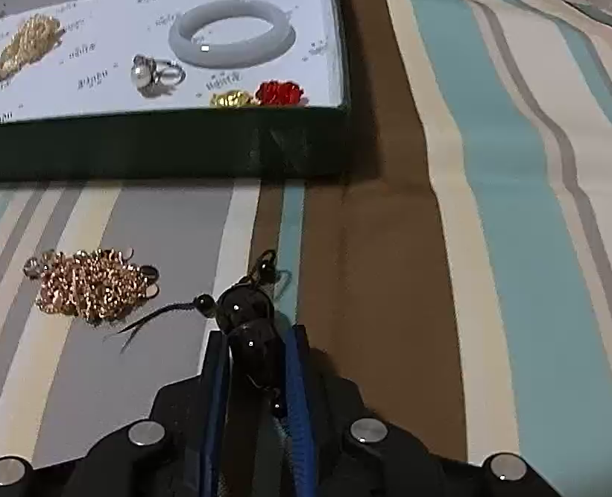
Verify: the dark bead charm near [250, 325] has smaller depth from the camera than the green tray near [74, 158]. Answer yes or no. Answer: Yes.
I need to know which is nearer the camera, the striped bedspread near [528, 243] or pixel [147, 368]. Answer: pixel [147, 368]
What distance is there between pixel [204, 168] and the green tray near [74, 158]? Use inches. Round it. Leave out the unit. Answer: 2
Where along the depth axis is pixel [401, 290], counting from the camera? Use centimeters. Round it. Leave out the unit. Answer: 15
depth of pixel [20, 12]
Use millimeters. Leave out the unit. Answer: 293
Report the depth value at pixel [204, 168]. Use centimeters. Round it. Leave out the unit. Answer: 17
